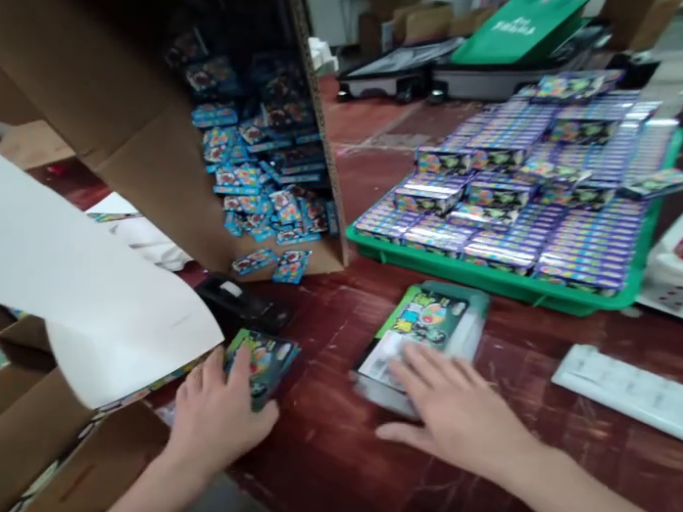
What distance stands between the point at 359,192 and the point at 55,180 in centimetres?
118.3

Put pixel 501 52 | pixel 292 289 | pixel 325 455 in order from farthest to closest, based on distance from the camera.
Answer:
pixel 501 52 > pixel 292 289 > pixel 325 455

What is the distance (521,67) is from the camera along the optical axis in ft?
3.303

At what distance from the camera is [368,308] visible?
484 mm

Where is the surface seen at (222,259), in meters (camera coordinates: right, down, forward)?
(-0.217, 0.008, 0.557)

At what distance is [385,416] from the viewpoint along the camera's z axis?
355 mm

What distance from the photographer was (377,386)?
37.3 cm

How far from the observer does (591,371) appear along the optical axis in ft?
1.150

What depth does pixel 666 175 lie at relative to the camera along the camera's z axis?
467mm

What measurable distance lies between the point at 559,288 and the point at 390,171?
537mm

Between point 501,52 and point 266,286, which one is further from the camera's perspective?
point 501,52

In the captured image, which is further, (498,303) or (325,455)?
(498,303)

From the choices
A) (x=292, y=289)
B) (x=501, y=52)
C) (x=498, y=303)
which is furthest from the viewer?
(x=501, y=52)

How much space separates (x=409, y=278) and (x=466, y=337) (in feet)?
0.489

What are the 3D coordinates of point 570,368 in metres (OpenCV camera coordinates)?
(0.250, 0.165, 0.352)

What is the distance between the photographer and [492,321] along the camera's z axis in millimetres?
442

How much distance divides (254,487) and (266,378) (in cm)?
14.6

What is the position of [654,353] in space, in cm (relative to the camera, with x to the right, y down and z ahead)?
(37.3, 15.7, 39.3)

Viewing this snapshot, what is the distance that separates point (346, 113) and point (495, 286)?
1.065m

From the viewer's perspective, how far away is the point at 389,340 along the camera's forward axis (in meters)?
0.416

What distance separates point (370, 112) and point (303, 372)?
114.8cm

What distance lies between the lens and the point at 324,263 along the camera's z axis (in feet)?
1.874

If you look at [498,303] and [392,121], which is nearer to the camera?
[498,303]
